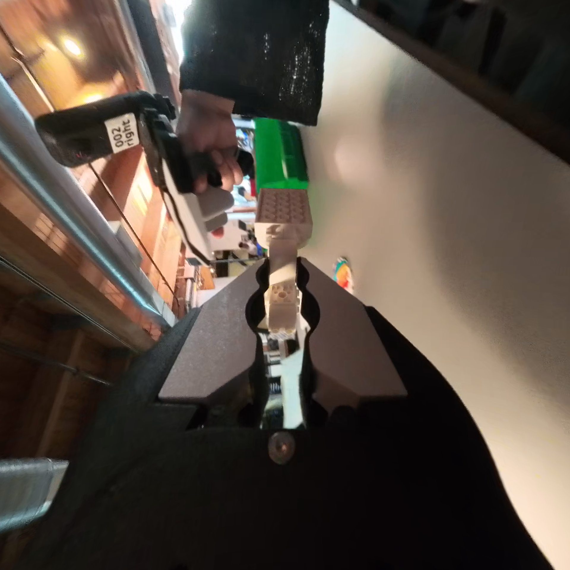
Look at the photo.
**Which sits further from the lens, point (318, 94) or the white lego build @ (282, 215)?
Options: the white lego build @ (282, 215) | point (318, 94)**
point (318, 94)

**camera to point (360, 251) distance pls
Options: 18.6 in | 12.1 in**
12.1 in

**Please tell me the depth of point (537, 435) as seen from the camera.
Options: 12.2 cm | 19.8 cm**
12.2 cm

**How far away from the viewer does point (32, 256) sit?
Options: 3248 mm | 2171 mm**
2171 mm

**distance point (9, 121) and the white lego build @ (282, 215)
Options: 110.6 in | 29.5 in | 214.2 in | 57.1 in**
110.6 in

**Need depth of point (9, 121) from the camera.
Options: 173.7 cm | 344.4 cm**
173.7 cm

